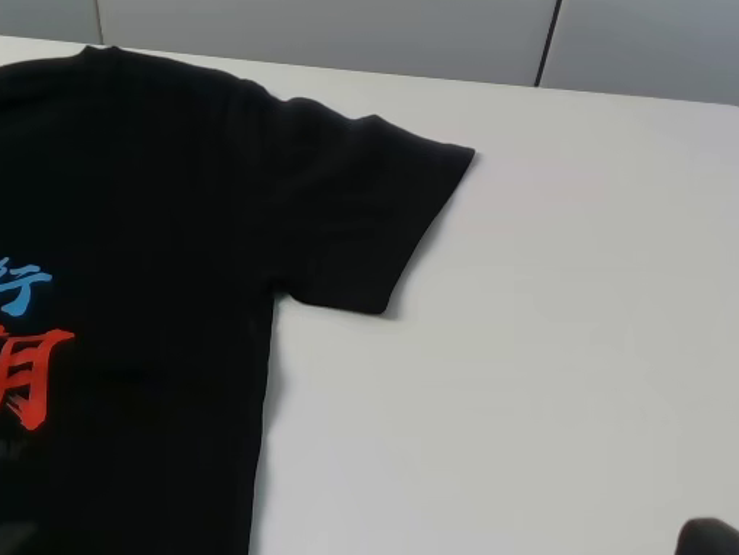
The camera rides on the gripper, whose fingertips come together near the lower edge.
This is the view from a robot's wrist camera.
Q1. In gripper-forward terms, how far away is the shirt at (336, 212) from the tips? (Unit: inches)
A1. Estimated 17 in.

